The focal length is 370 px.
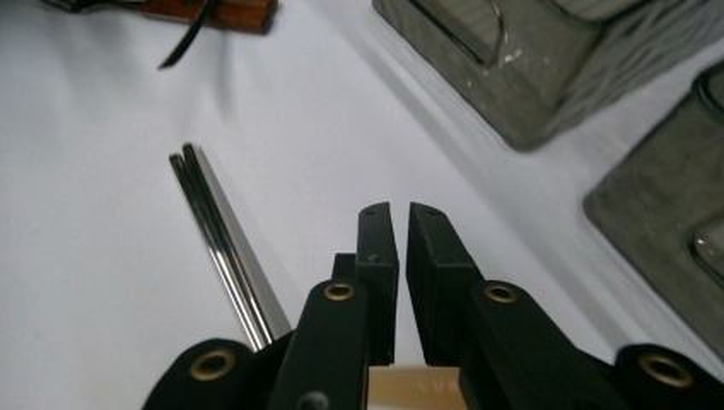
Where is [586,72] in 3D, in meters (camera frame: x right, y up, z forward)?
(0.088, 0.052, 0.144)

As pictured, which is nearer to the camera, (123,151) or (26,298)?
(26,298)

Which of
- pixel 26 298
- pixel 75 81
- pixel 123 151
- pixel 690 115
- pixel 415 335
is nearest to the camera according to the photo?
pixel 690 115

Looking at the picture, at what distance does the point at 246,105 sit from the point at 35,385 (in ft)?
0.548

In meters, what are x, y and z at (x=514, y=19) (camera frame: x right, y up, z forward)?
(0.059, 0.072, 0.142)

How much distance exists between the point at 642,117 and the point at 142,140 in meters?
0.274

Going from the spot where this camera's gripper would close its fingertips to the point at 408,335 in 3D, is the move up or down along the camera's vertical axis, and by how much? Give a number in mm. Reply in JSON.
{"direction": "down", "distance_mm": 47}

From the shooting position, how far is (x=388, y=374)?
0.140 metres

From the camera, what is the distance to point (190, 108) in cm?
22.4

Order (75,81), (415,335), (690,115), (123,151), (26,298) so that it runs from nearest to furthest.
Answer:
(690,115) → (415,335) → (26,298) → (123,151) → (75,81)

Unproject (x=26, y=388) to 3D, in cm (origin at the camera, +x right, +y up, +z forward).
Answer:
(-14.5, -8.0, 16.1)

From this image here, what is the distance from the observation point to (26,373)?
0.537ft

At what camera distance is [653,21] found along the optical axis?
0.136m

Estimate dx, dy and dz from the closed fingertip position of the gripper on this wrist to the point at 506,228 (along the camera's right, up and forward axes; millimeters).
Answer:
(57, -4, 57)

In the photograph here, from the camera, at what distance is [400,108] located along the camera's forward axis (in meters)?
0.206

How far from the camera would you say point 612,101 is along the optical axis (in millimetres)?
191

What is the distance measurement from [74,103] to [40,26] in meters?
0.096

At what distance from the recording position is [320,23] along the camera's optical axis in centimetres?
24.5

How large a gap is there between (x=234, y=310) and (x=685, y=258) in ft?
0.582

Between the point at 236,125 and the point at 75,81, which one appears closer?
the point at 236,125

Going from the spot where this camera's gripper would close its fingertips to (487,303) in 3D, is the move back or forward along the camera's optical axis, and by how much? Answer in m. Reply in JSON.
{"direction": "back", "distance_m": 0.048}

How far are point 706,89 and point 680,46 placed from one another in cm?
10.5

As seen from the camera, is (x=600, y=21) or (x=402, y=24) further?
(x=402, y=24)

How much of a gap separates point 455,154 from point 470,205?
2.9 centimetres

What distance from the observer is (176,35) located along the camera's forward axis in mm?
256

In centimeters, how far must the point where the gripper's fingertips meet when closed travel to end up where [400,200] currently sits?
7.0

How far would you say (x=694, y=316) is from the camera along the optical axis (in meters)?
0.139
